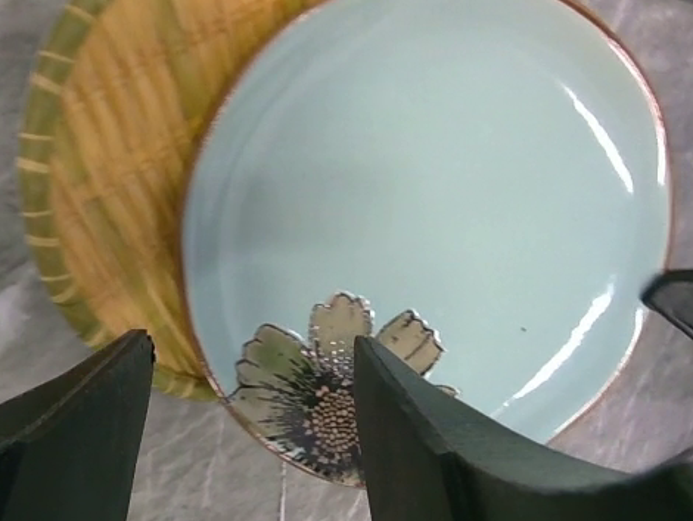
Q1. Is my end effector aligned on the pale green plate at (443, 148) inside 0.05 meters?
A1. no

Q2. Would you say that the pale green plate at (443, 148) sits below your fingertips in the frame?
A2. no

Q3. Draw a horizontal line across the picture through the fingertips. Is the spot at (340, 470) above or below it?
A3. below

